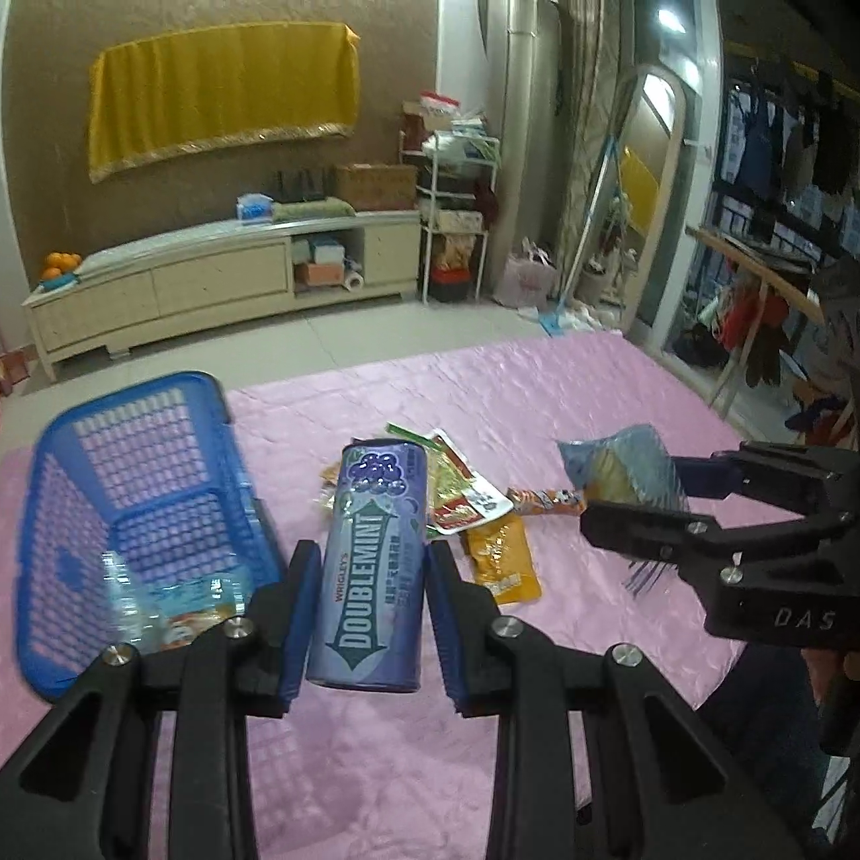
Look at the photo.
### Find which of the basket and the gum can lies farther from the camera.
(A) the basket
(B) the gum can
A

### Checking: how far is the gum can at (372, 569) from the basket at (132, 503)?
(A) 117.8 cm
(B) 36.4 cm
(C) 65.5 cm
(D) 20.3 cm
B

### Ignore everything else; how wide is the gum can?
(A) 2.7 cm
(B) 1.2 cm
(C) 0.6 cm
A

